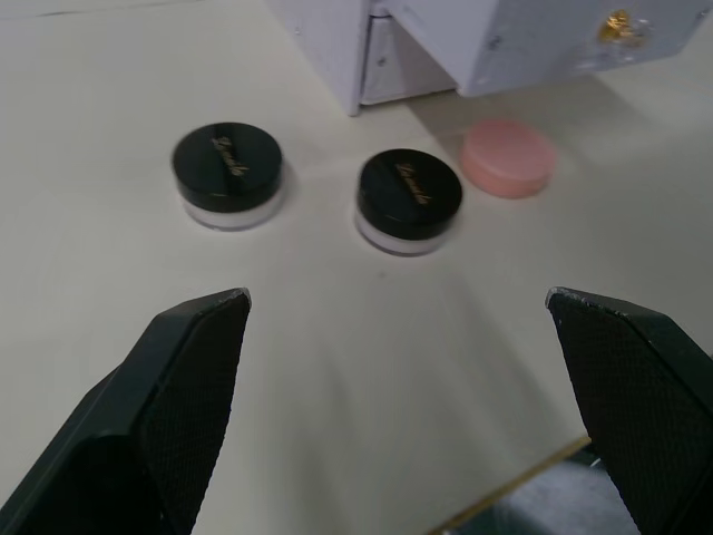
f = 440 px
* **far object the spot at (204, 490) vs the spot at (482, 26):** spot at (482, 26)
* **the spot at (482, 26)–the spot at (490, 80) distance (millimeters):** 25
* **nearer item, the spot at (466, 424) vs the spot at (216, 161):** spot at (466, 424)
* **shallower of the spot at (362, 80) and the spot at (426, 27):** spot at (426, 27)
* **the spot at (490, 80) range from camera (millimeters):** 179
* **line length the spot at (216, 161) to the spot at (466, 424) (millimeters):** 164
